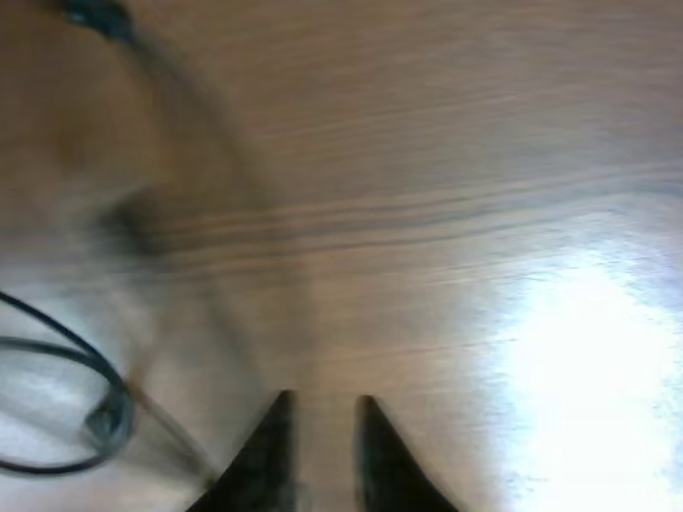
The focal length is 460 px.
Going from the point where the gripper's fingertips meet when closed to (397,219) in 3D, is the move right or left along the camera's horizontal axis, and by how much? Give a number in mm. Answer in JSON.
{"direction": "right", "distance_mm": 33}

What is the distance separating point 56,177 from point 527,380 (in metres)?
0.297

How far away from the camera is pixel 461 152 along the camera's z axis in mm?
235

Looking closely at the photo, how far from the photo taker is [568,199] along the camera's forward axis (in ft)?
0.801

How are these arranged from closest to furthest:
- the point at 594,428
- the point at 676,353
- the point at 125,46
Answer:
the point at 125,46
the point at 676,353
the point at 594,428

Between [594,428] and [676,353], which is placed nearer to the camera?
[676,353]

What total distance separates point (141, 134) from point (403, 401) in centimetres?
22.0

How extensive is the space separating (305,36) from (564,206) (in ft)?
0.519

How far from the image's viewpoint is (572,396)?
295 mm

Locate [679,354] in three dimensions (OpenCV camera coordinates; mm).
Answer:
(204, 60, 282)

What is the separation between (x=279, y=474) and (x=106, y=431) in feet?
0.977

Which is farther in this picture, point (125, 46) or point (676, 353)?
point (676, 353)

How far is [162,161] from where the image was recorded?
0.237 m

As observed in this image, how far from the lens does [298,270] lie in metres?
0.261

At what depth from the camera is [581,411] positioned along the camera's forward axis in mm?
300

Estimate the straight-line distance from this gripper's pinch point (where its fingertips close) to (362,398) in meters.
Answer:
0.210

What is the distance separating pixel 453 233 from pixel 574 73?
96 mm

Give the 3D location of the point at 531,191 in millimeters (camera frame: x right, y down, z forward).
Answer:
(99, -34, 243)

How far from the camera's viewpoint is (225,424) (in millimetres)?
306

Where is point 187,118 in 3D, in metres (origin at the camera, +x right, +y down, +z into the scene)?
(-0.077, -0.069, 0.229)

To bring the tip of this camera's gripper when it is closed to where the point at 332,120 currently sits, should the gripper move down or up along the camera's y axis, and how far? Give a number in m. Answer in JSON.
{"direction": "up", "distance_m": 0.102}

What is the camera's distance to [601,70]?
0.720ft

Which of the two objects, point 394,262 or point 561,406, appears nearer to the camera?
point 394,262

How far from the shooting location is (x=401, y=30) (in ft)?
0.698

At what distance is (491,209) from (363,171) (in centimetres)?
7.1

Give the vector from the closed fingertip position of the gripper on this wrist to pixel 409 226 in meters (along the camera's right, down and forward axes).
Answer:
(0.039, -0.050, 0.156)

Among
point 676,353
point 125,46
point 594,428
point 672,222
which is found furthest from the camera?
point 594,428
